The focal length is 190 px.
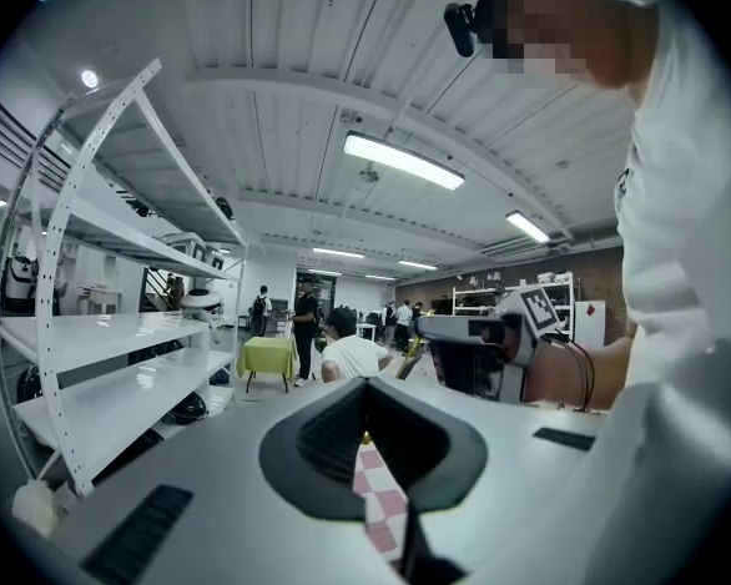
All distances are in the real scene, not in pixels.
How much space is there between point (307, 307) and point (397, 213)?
218.5cm

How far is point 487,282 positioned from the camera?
13.667 ft

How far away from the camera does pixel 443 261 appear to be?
4.91 meters

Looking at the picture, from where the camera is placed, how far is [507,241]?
11.454 feet

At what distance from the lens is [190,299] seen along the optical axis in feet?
3.83

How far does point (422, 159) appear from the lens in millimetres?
1390

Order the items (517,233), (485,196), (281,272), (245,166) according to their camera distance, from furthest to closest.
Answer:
(281,272)
(517,233)
(485,196)
(245,166)

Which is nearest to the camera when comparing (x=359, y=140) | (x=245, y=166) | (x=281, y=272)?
(x=359, y=140)

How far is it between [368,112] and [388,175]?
108.3 centimetres

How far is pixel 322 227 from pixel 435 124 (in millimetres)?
3019

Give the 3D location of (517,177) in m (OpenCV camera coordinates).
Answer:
(1.770, -1.315, 1.636)

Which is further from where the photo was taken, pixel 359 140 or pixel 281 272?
pixel 281 272

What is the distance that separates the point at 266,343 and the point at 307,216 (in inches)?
93.86

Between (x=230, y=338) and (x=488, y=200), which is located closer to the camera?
(x=488, y=200)

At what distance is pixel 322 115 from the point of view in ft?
4.21

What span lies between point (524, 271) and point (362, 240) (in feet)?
12.70

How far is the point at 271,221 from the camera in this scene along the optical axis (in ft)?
11.63

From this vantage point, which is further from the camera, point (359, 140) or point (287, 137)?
point (287, 137)

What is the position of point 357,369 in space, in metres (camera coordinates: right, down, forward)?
(-0.052, 0.513, 1.198)

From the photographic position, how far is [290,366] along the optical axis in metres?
2.26

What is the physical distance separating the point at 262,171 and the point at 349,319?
2.31 m

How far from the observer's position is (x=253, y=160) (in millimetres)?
1819

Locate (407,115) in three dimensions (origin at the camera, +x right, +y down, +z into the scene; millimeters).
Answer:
(337, -1377, 1118)
